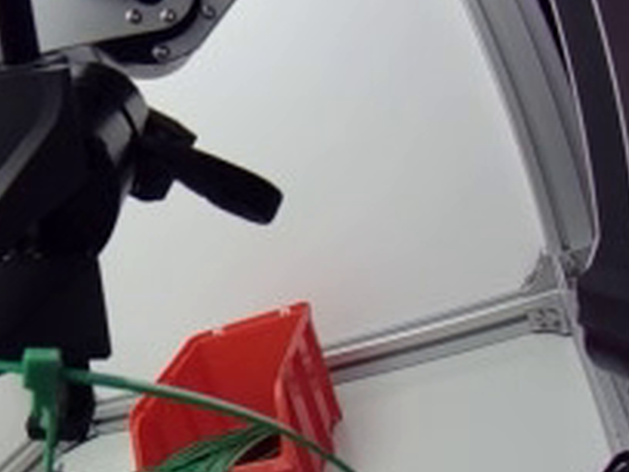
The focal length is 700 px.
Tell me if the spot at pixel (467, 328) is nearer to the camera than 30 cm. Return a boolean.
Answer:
False
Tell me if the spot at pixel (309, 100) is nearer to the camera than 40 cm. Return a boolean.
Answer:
False
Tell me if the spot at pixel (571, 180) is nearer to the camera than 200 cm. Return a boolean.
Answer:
True
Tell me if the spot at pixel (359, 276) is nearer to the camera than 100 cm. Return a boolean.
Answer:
True
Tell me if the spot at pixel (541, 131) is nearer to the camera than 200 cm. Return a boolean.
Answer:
True
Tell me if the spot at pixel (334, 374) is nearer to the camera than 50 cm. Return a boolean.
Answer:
False
